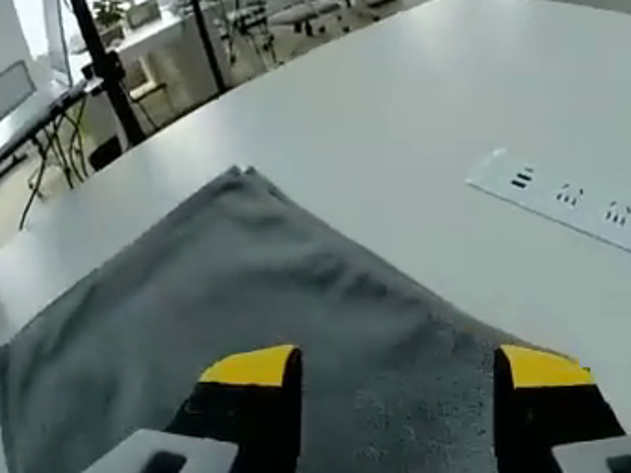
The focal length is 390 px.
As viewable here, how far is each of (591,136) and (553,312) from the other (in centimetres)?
20.1

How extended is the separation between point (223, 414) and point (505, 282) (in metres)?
0.201

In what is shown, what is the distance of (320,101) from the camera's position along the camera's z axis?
0.482m

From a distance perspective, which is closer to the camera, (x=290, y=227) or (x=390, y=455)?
(x=390, y=455)

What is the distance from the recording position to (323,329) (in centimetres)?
24.1

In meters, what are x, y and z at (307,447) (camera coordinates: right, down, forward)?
(-0.009, 0.113, 0.187)

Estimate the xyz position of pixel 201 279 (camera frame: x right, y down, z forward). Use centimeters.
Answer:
(-9.2, 3.6, 30.6)

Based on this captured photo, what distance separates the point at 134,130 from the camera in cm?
74.3

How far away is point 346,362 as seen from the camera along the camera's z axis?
220 millimetres

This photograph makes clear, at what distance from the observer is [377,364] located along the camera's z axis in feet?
0.698

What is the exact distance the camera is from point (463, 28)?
564mm

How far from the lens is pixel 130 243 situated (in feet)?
1.215

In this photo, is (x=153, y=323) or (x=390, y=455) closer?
(x=390, y=455)

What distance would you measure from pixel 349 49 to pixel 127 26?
2.467 m

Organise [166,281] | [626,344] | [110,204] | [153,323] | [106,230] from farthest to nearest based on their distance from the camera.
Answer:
[110,204]
[106,230]
[166,281]
[153,323]
[626,344]

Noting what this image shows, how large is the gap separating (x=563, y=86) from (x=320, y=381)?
15.90 inches

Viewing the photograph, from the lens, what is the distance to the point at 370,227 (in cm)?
29.5

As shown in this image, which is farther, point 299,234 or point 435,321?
point 299,234

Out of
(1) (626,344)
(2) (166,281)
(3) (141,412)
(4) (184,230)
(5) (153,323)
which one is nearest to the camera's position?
(1) (626,344)

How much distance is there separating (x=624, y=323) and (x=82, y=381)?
37.9 centimetres

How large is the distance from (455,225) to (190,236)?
23.1 centimetres

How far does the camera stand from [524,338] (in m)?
0.193

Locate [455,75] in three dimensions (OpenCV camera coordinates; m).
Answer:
(0.173, -0.202, 0.439)
